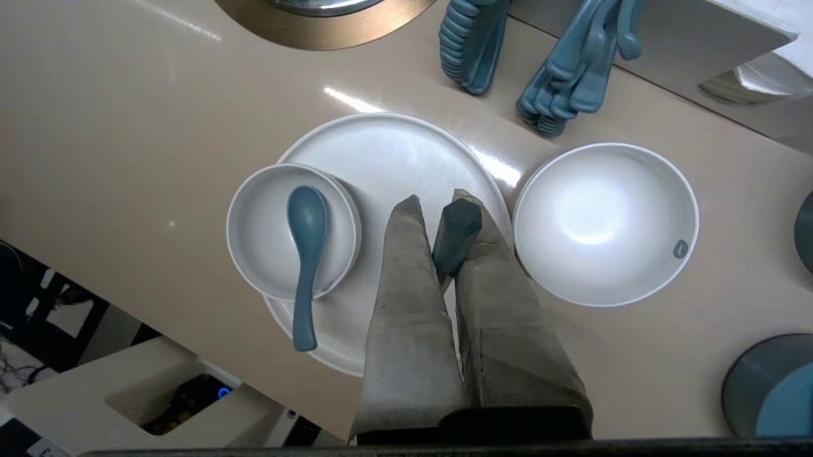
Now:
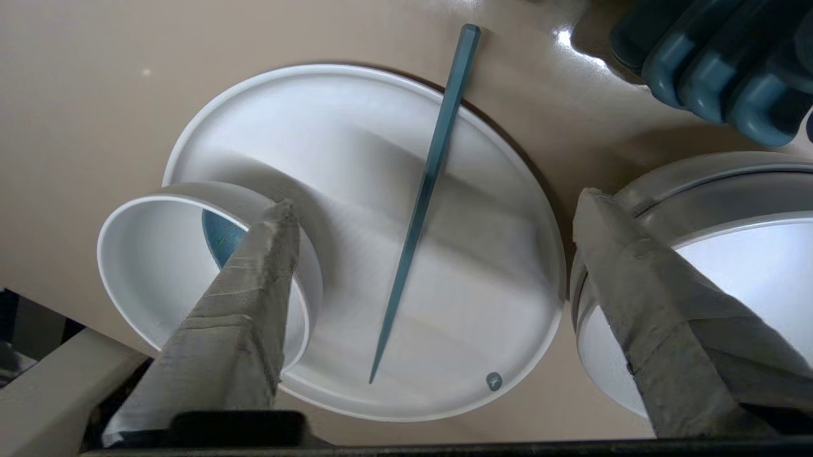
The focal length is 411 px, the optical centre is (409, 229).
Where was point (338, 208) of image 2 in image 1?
[371, 207]
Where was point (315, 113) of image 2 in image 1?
[365, 148]
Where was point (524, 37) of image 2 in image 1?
[478, 108]
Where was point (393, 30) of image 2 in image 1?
[411, 106]
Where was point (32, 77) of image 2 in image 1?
[191, 135]
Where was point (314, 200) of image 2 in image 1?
[357, 202]
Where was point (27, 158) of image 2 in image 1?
[161, 188]
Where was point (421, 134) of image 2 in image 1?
[425, 157]
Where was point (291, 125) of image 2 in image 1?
[350, 155]
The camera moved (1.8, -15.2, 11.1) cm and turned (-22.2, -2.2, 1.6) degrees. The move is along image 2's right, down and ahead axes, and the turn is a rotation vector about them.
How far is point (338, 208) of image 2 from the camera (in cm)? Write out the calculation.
Match in image 1: (371, 207)
Lens distortion: small
Without the rotation = (371, 207) rotated by (22.2, 2.2, -1.6) degrees = (381, 36)
Disparity in y = 36 - 208 = -172 px
Pixels from centre = 36 - 229 = -193 px
Depth = (focal length * move down - pixels from centre * move ahead) / disparity = (411 * (-15.2) - (-193) * 11.1) / (-172) = (-6247.2 - (-2142.3)) / (-172) = -4104.9 / (-172) = 23.9 cm
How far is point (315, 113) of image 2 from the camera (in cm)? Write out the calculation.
Match in image 1: (365, 148)
Lens distortion: small
Without the rotation = (365, 148) rotated by (22.2, 2.2, -1.6) degrees = (370, -39)
Disparity in y = -39 - 113 = -152 px
Pixels from centre = -39 - 229 = -268 px
Depth = (focal length * move down - pixels from centre * move ahead) / disparity = (411 * (-15.2) - (-268) * 11.1) / (-152) = (-6247.2 - (-2974.8)) / (-152) = -3272.4 / (-152) = 21.5 cm
